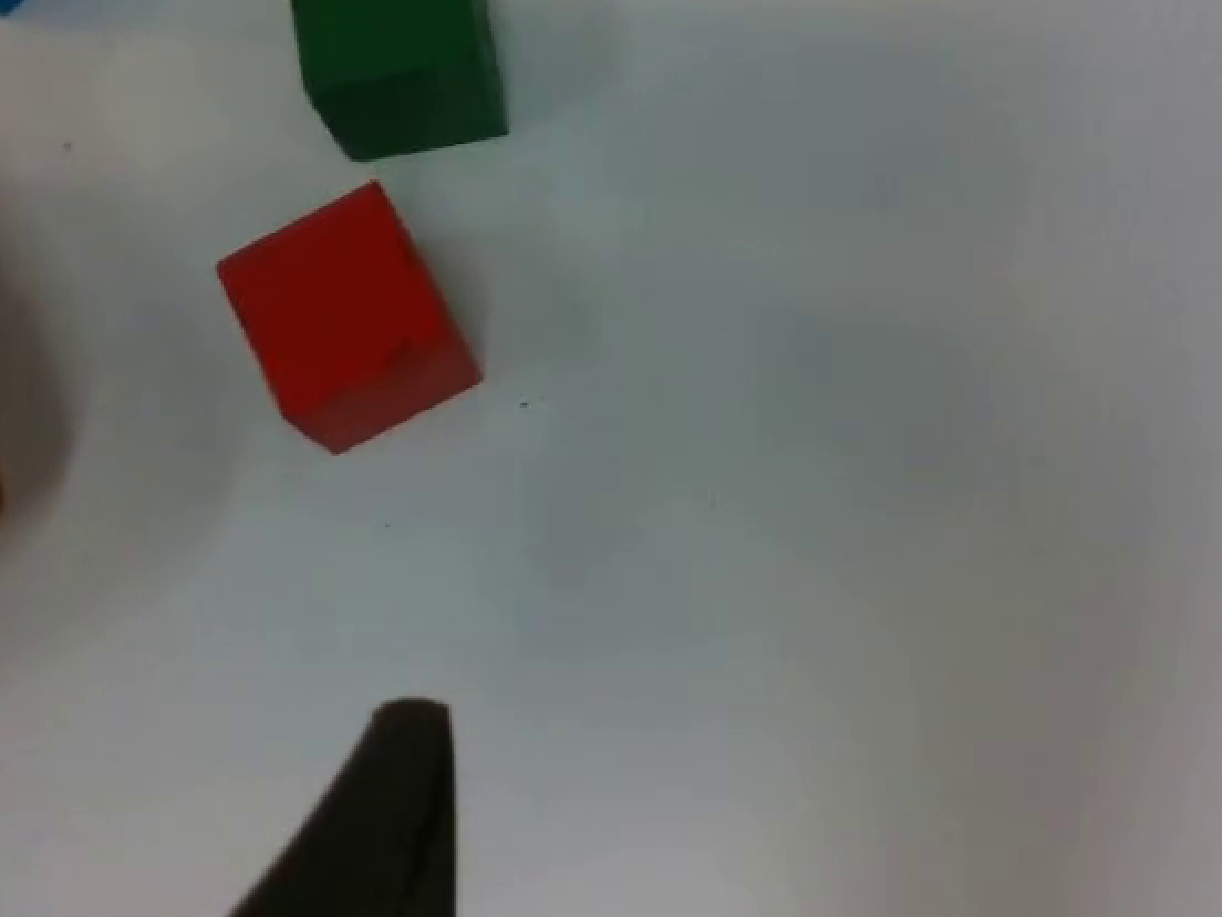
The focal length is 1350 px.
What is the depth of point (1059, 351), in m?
0.372
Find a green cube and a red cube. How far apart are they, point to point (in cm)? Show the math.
Green cube: at (390, 25), depth ~ 36.9 cm
Red cube: at (344, 317), depth ~ 34.9 cm
Difference across the image ~ 8.2 cm
Depth difference = 36.9 - 34.9 = 2.0 cm
Distance = sqrt(difference across the image**2 + depth difference**2) = sqrt(8.2**2 + 2.0**2) = 8.4 cm
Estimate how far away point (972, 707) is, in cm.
35.3
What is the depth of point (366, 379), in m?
0.346
